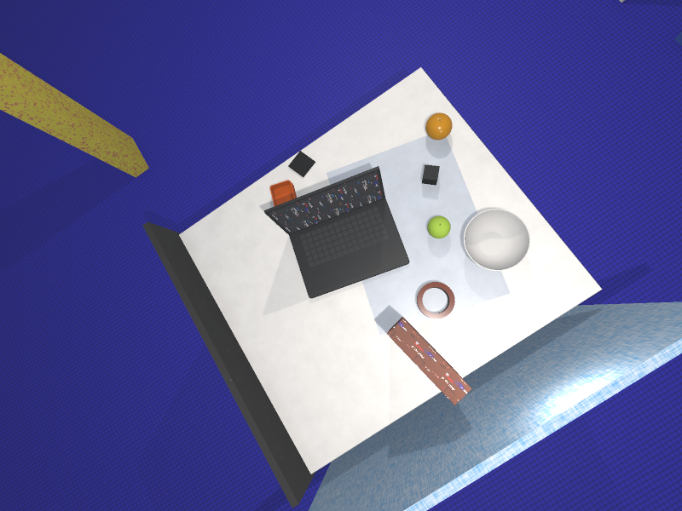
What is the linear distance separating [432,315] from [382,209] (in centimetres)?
35.8

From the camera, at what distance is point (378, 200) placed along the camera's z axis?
116.6 centimetres

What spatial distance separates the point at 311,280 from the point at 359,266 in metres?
0.156

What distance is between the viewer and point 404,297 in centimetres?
112.6

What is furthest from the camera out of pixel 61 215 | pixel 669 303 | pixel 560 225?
pixel 61 215

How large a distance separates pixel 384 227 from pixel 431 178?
0.673 feet

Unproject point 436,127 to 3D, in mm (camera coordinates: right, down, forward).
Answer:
(285, -384, 1117)

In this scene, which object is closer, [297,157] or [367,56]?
[297,157]

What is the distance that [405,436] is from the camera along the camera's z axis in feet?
3.577

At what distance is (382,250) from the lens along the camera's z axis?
3.759 feet

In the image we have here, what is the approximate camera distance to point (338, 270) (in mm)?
1159

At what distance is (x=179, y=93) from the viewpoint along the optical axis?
7.068 feet

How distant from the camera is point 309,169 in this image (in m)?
1.235

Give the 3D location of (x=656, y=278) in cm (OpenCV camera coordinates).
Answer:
(137.5, 9.8, 162.2)

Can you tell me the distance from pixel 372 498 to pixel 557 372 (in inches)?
19.96

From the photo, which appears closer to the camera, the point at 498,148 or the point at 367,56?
the point at 498,148

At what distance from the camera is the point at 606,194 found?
170.5 cm
